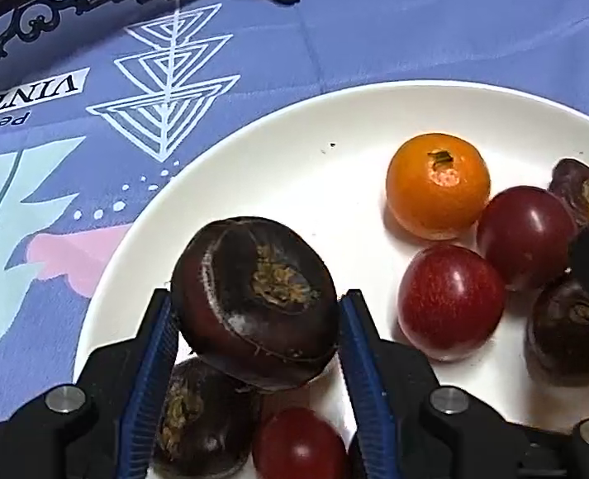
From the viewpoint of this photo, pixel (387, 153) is 23.5 centimetres away.
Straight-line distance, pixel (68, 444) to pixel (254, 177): 16.5 centimetres.
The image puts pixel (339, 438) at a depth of 14.7 centimetres.
